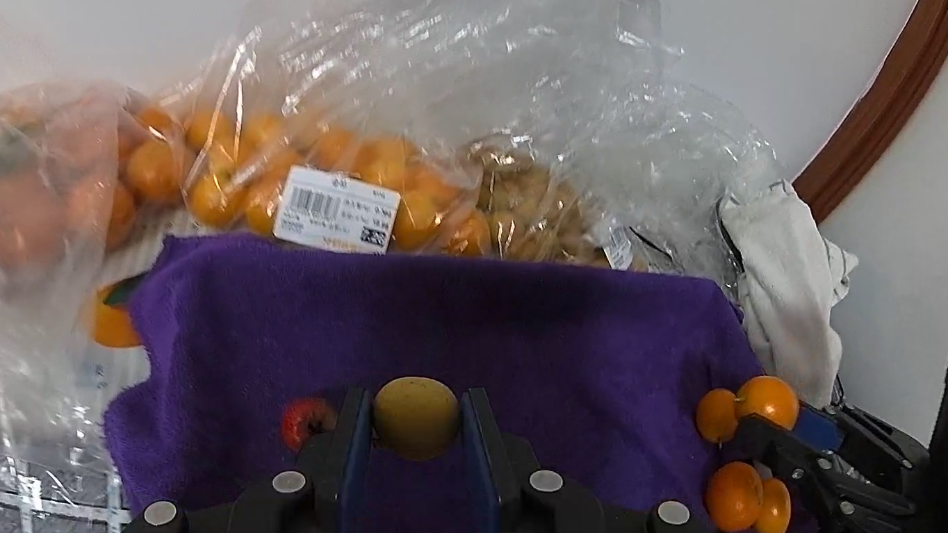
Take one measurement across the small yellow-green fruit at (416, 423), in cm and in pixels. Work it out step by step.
Physical size ≈ 2.4 cm
Endpoints: (416, 376), (416, 460)
Apparent size = 460 − 376 = 84 px
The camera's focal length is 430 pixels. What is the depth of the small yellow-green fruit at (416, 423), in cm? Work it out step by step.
Distance = focal length × physical size / apparent size = 430 × 2.4 / 84 = 12.3 cm
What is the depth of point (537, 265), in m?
0.206
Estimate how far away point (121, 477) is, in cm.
10.3
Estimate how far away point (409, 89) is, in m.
0.224
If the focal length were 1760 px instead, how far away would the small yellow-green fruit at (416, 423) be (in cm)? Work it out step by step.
Distance = focal length × physical size / apparent size = 1760 × 2.4 / 84 = 50.3 cm
